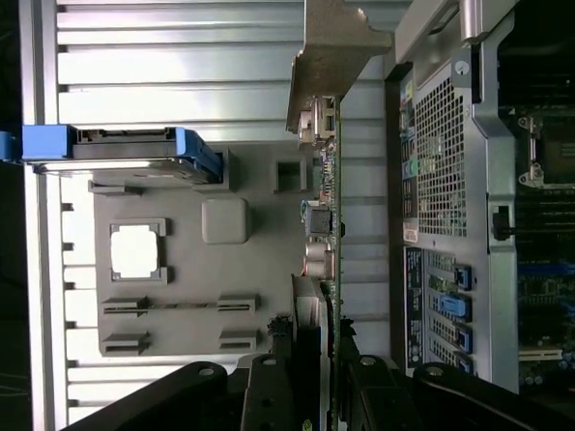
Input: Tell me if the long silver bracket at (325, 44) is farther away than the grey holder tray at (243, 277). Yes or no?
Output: no
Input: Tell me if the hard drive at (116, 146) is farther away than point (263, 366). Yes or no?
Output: yes
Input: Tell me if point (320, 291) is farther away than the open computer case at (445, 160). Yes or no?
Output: no
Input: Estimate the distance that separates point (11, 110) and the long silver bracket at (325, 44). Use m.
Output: around 1.468 m
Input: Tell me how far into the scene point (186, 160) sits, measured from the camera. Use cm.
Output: around 24.3 cm
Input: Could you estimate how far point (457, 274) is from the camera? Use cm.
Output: around 25.1 cm
